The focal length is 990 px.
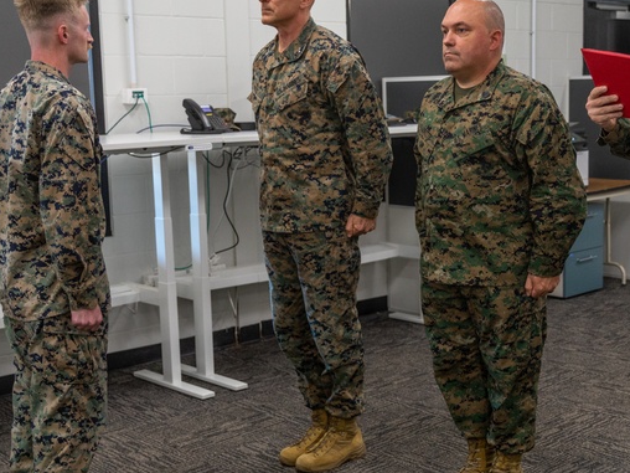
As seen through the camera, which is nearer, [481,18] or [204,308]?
[481,18]

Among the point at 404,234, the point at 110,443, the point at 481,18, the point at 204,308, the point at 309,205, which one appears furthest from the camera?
the point at 404,234

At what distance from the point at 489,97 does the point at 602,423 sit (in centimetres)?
155

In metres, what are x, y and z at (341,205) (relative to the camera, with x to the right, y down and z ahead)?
(0.08, -0.09, 3.03)

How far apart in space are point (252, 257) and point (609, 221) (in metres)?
2.37

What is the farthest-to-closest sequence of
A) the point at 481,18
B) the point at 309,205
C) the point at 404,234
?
the point at 404,234
the point at 309,205
the point at 481,18

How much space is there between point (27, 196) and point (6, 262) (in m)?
0.18

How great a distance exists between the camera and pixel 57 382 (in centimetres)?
252

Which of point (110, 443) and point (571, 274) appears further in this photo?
point (571, 274)

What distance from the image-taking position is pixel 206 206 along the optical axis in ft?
15.6

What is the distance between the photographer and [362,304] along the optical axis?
541cm

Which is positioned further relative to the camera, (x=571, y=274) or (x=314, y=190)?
(x=571, y=274)

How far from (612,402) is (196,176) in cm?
187

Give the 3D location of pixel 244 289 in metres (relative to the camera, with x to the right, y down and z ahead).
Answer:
(-0.35, 0.27, 4.98)

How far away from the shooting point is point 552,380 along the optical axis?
408 cm

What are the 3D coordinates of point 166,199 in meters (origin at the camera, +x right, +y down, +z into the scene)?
(-0.60, -0.15, 4.09)

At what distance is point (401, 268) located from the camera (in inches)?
213

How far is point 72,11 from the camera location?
249 cm

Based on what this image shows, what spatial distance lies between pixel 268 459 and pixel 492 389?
3.17 ft

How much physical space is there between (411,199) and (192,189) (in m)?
1.55

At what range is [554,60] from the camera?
21.2 feet

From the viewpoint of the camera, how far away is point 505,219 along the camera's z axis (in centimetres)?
257

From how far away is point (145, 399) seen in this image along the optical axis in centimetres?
409
